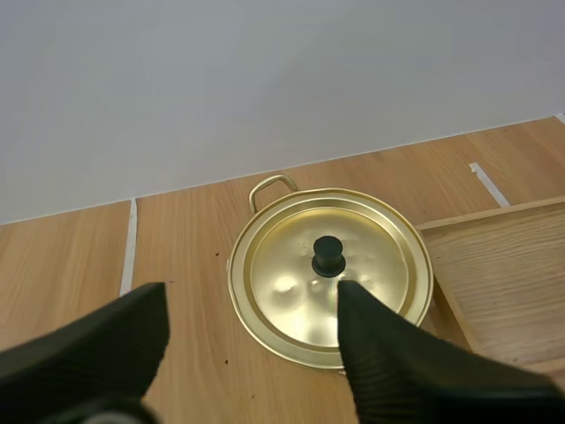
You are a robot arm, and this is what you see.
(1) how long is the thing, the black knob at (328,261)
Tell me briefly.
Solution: Approximately 0.033 m.
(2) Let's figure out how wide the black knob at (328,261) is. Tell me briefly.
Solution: Looks like 0.022 m.
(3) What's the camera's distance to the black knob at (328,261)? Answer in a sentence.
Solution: The depth is 0.268 m.
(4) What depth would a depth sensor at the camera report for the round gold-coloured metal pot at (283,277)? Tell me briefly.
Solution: Depth: 0.287 m.
